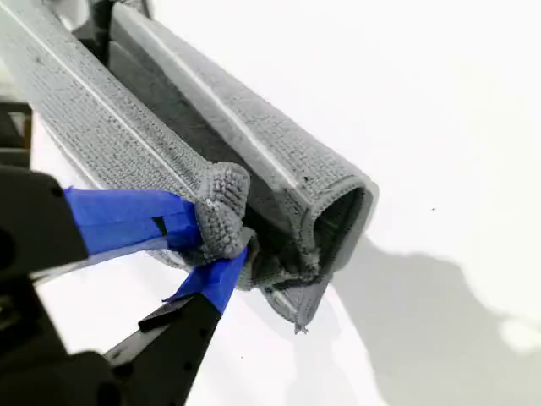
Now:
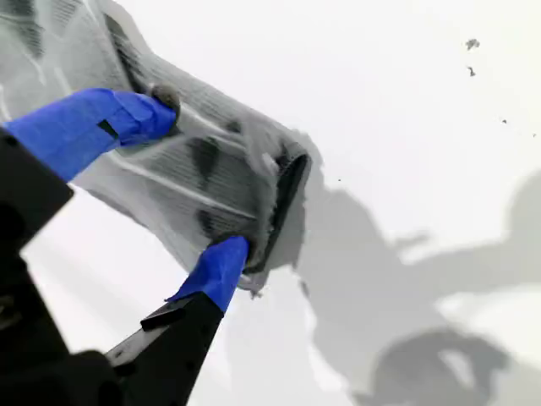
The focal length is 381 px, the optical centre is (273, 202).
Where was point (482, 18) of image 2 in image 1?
out of view
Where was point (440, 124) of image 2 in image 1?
out of view
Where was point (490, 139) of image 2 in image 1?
out of view
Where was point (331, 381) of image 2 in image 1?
out of view
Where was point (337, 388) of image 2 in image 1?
out of view
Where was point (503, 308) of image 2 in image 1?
out of view
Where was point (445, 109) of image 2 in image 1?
out of view
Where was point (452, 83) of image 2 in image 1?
out of view
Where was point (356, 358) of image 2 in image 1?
out of view
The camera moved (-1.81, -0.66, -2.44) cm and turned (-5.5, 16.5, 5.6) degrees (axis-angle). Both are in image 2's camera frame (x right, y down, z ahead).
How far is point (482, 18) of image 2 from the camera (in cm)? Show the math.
Match in image 1: out of view, so can't triangulate
Depth ≈ 13.3 cm
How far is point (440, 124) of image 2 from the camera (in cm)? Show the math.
Match in image 1: out of view, so can't triangulate
Depth ≈ 14.9 cm
